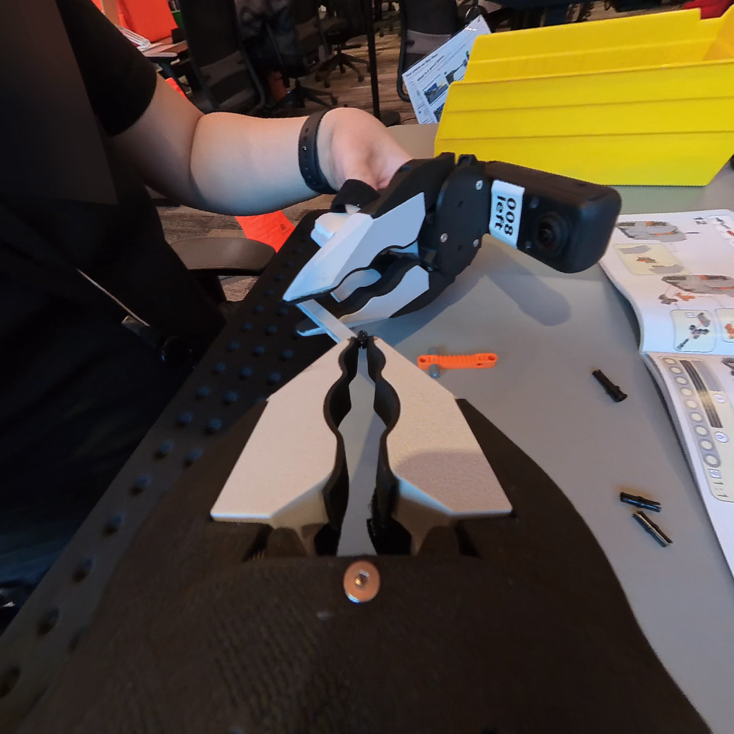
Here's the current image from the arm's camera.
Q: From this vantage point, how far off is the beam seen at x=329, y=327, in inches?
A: Roughly 6.5 in from the viewpoint.
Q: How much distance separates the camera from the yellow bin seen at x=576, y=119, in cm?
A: 30.5 cm from the camera.
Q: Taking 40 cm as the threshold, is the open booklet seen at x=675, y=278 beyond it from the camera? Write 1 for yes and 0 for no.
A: 0
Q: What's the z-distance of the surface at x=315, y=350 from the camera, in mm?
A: Roughly 231 mm from the viewpoint.
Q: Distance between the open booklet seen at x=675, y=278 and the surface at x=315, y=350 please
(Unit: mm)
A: approx 286 mm
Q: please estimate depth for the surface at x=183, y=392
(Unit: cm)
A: About 22.1 cm from the camera.
